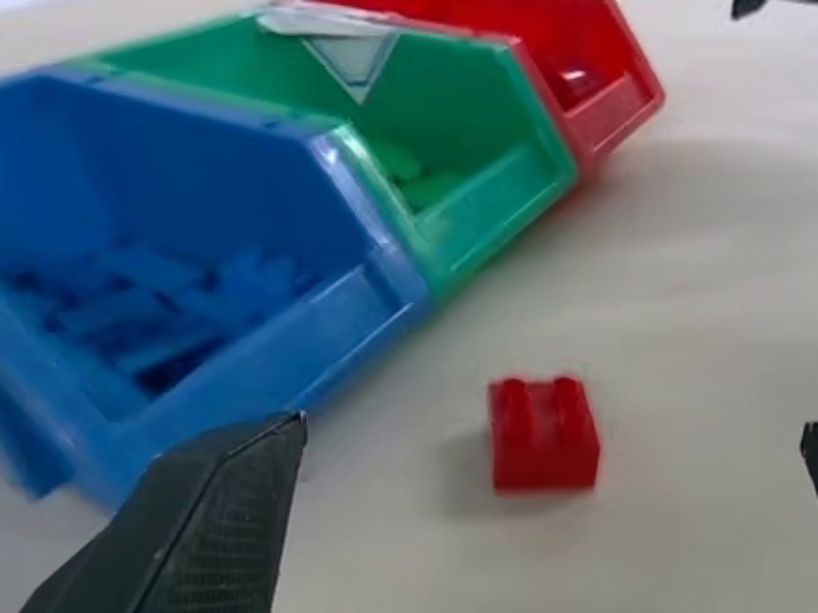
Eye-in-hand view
Ignore everything else; how wide is the small red studded plastic brick seen at (544, 425)? -> 3.0 centimetres.
